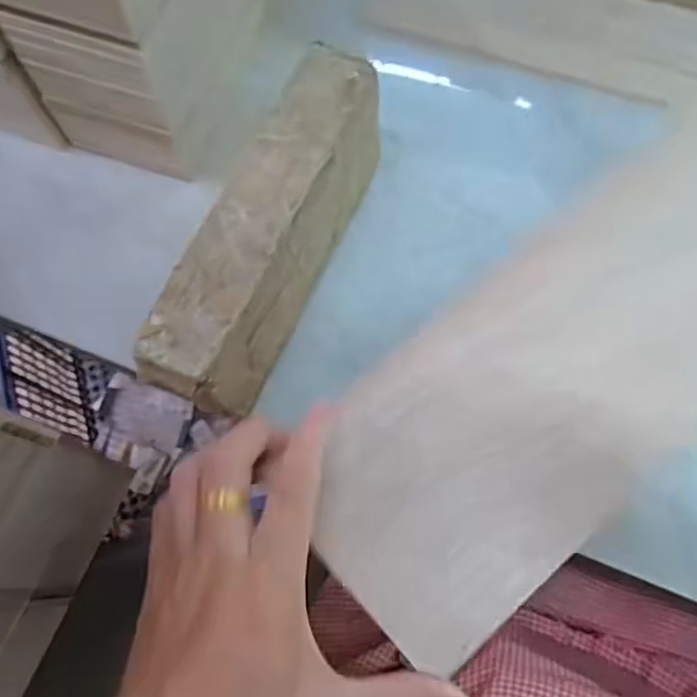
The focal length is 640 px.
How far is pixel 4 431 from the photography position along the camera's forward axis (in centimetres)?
39.8

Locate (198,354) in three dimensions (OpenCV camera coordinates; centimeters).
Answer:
(-7.3, 0.3, 31.1)

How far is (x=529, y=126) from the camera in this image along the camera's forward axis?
0.453m

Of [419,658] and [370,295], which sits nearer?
[419,658]

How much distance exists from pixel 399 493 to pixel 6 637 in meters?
0.386

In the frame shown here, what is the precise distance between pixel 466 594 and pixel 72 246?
33.7 cm

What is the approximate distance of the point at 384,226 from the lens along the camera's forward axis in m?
0.441

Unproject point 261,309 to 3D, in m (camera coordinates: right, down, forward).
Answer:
(-0.046, -0.021, 0.339)

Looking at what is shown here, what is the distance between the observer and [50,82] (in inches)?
15.43

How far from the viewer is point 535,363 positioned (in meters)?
0.316

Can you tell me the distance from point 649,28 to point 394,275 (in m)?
0.272

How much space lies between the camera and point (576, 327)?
0.330 m

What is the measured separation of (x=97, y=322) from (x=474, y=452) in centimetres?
27.1

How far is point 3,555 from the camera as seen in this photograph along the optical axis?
45.6 cm

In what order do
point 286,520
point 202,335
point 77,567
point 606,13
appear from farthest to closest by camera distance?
point 77,567 → point 606,13 → point 202,335 → point 286,520

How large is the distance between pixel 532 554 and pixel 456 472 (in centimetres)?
4.9

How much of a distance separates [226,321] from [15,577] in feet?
1.059

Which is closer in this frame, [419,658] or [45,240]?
[419,658]

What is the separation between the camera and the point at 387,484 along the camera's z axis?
1.001 feet

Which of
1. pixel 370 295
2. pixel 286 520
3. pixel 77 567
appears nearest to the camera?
pixel 286 520

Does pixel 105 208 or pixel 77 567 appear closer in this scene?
pixel 105 208

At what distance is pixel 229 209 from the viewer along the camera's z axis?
33.3 cm

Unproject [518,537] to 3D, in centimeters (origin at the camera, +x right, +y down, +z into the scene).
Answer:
(7.8, 8.7, 29.6)
